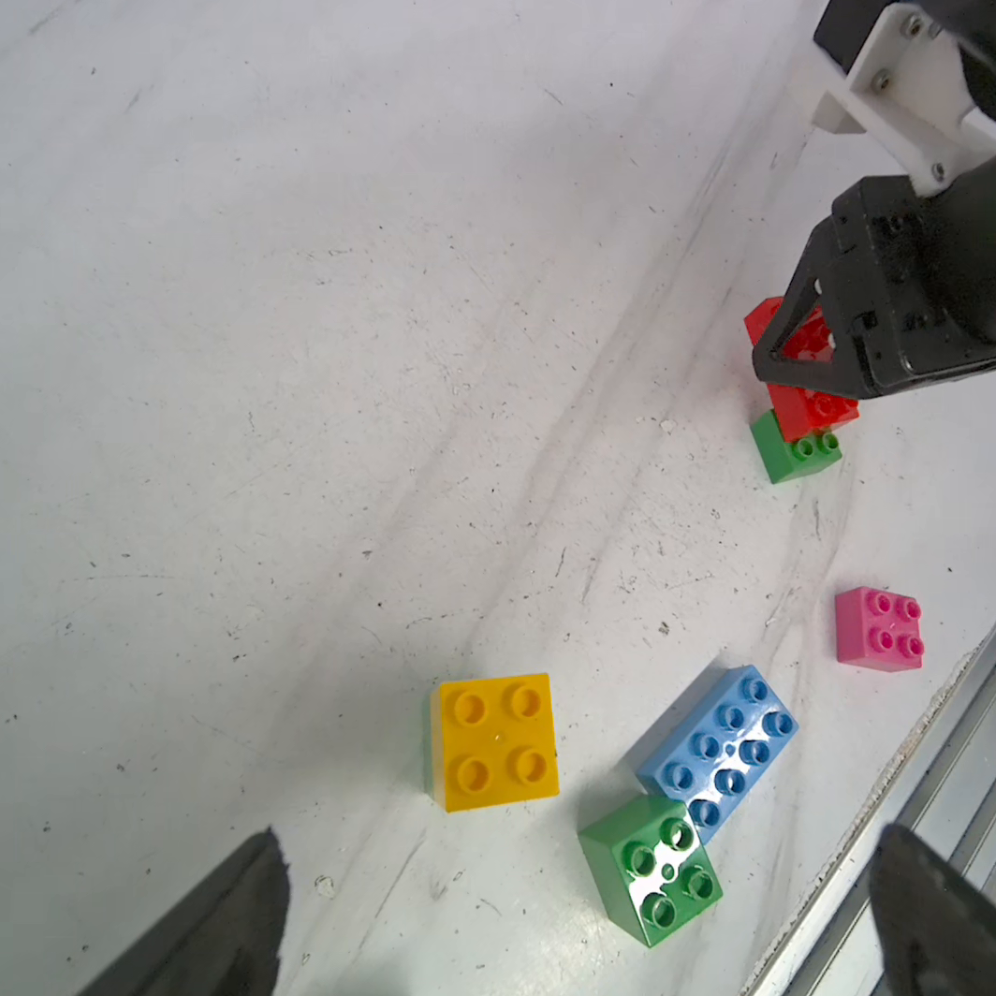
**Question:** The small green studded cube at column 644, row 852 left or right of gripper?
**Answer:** Right.

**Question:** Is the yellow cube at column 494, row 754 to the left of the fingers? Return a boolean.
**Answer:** True

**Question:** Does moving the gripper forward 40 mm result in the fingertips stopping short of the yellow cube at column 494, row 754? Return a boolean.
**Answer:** True

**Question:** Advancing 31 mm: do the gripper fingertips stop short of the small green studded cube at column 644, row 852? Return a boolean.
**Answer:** True

